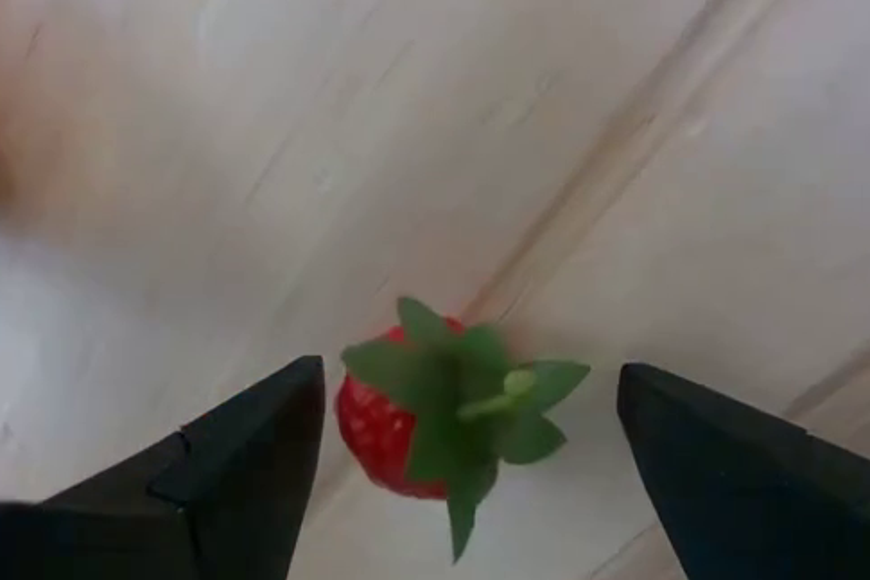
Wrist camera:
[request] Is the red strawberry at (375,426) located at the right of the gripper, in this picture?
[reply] no
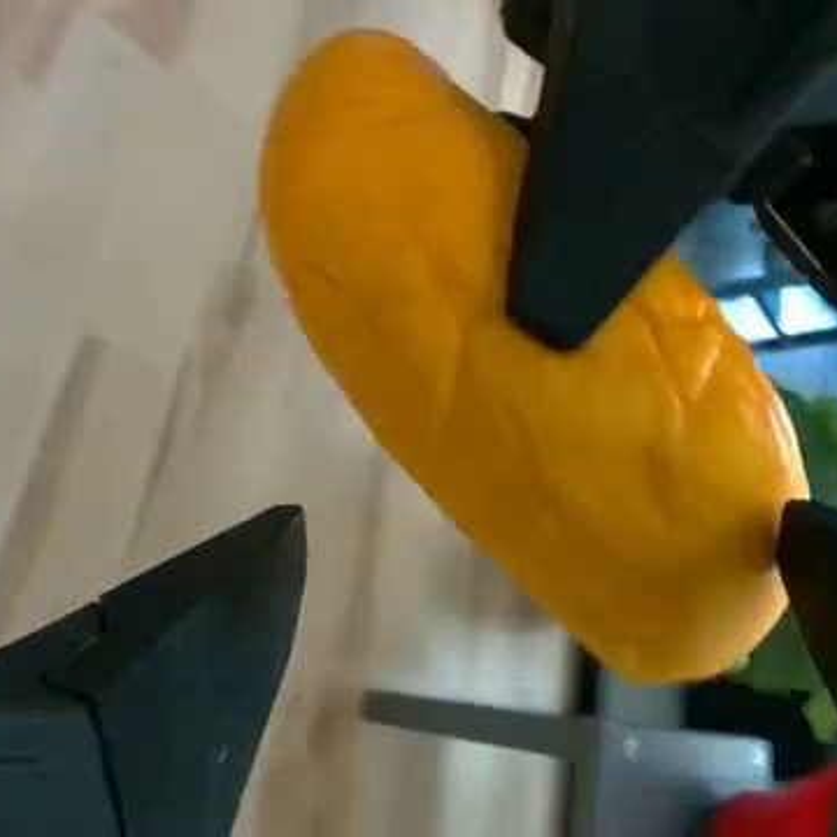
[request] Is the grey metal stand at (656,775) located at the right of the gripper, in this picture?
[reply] yes
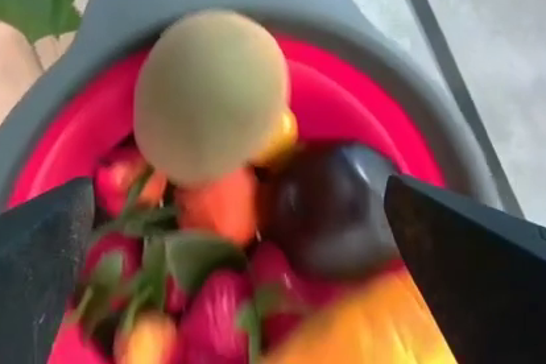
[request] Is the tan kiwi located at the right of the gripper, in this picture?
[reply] no
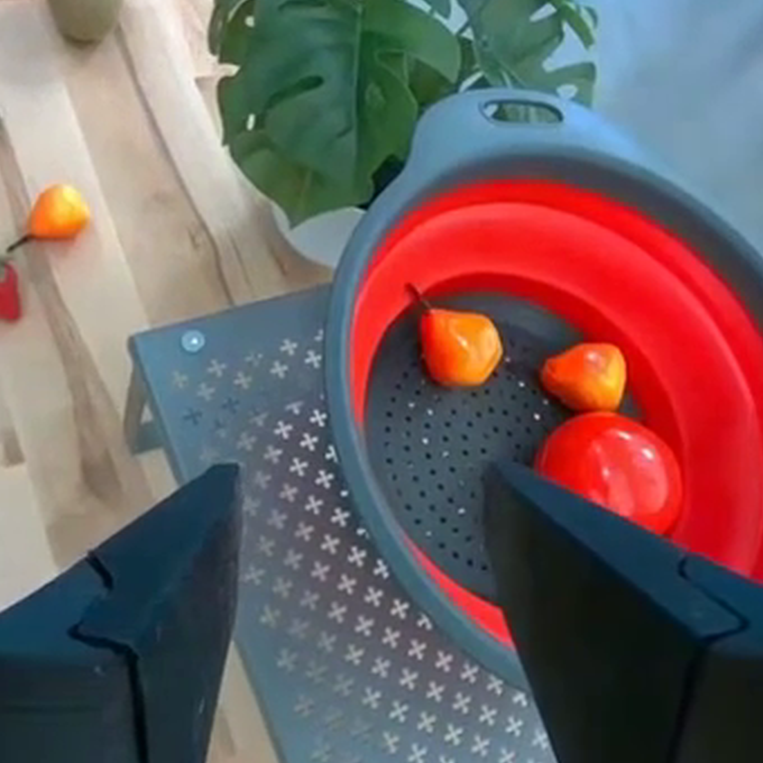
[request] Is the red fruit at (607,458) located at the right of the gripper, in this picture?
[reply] yes
